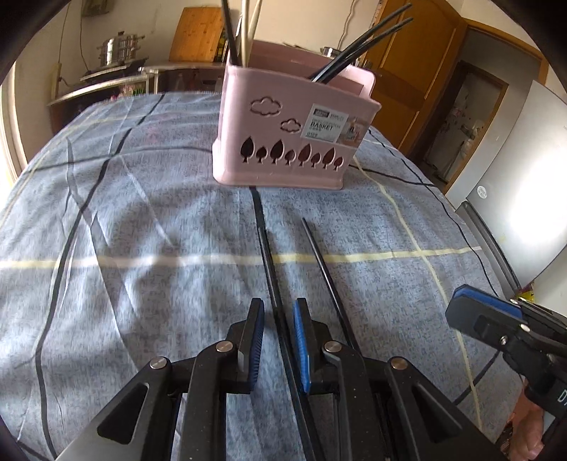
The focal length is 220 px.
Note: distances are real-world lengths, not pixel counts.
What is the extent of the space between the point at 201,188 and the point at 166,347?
13.3cm

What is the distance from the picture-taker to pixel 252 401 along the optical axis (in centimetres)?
9.3

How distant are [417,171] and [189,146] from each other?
1.404 feet

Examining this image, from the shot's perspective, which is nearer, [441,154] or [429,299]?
[429,299]

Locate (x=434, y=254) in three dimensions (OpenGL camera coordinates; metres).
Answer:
(0.179, -0.007, -0.209)

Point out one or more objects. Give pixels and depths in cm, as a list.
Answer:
- pink basket (284, 142): 17.9 cm

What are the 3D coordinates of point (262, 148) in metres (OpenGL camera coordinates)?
(-0.016, 0.090, -0.182)

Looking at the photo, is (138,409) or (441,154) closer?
(138,409)

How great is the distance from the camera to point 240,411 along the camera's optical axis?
8.8 cm

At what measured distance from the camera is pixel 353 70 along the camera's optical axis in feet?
0.61

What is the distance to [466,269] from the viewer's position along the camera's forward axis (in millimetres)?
215

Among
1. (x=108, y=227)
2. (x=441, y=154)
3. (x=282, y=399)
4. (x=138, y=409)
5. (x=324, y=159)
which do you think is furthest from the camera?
(x=441, y=154)

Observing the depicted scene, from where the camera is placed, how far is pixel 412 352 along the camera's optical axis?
0.427ft

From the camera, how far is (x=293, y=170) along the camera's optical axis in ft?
0.68

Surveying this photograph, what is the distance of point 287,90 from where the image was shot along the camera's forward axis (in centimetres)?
13.7

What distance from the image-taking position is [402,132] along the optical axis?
1.36 m

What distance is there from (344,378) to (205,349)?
5.4 cm

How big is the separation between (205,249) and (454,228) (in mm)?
357
